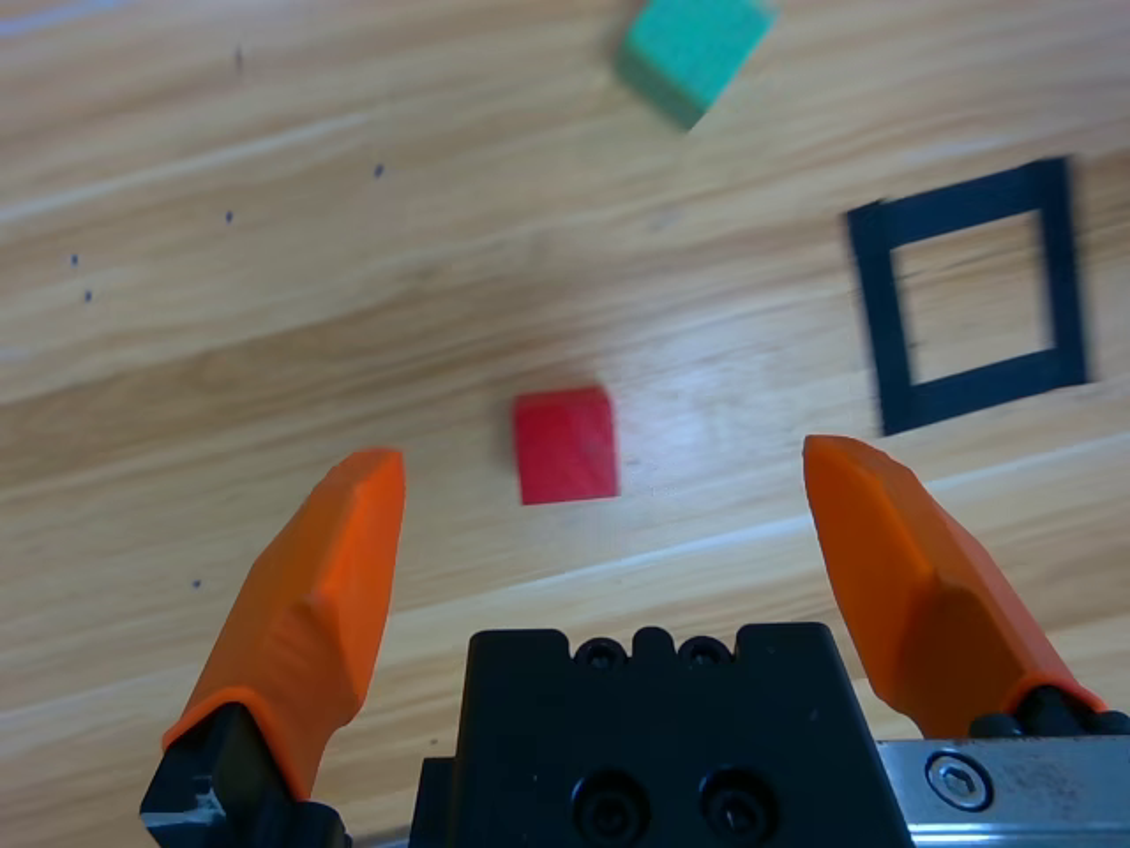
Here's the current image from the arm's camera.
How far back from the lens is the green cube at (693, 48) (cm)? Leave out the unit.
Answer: 24.9
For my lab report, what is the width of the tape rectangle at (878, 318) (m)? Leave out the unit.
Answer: 0.099
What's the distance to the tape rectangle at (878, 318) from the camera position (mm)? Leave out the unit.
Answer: 310
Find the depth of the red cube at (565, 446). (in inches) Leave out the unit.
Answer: 10.8
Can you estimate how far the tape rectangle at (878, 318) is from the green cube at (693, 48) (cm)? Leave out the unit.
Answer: 14.3
